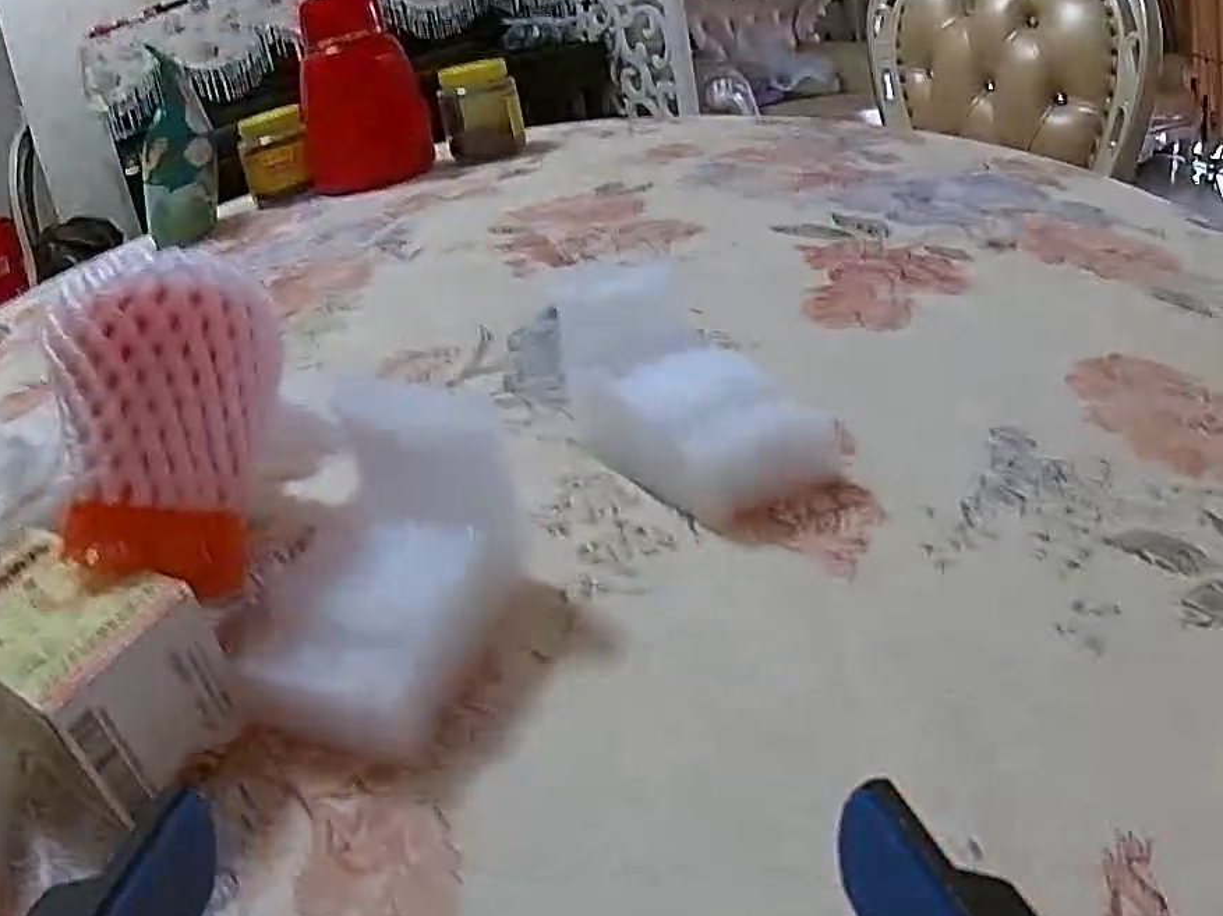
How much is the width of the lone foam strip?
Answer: 59 mm wide.
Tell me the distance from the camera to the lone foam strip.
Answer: Depth: 266 mm.
